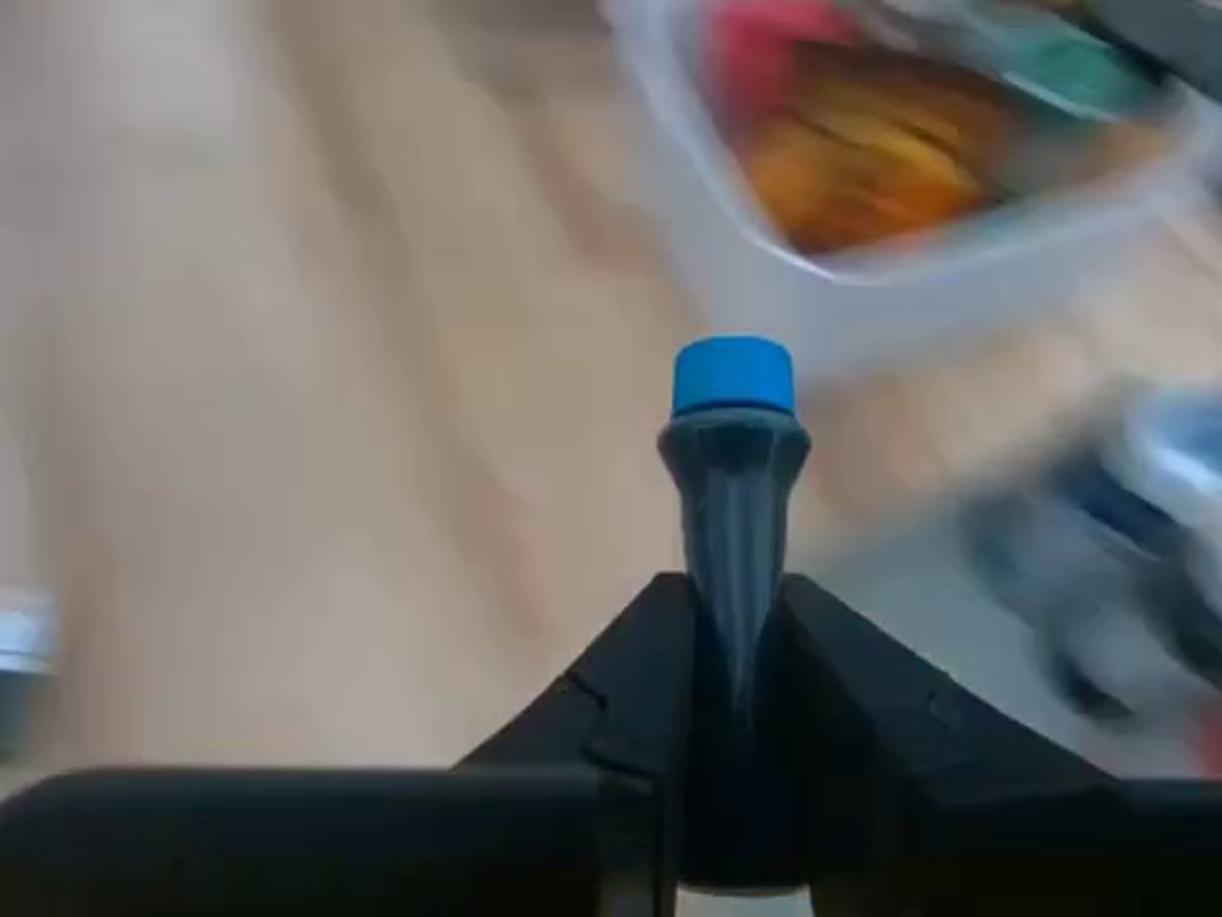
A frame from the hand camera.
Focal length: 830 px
Q: Estimate the actual length of the blue cap at (731, 373). Use cm. Tell me briefly.
A: Roughly 1.5 cm.
